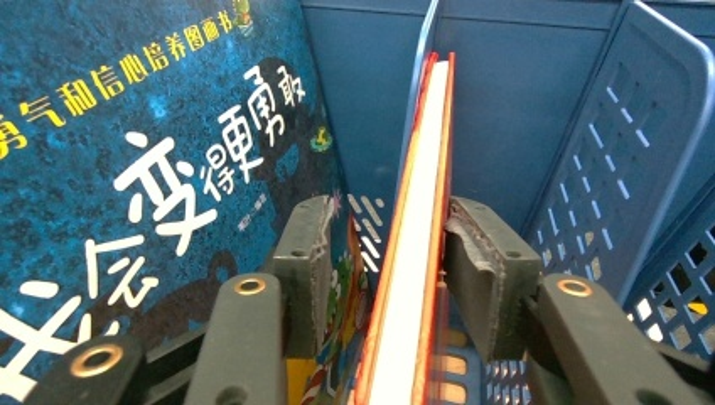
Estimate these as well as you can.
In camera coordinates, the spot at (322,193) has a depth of 22 centimetres.
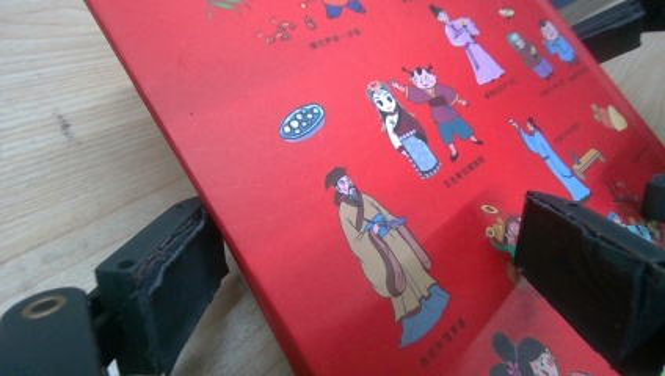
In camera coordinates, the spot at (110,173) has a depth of 12 centimetres.
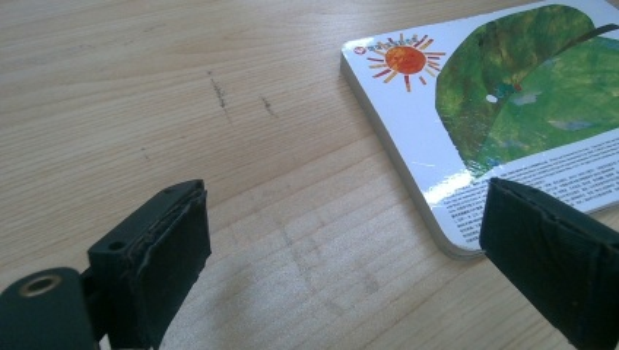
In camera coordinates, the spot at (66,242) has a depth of 13 centimetres.
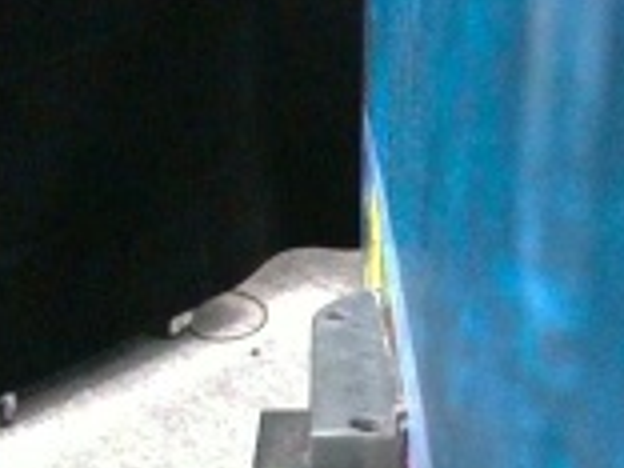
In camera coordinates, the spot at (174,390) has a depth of 173 centimetres.
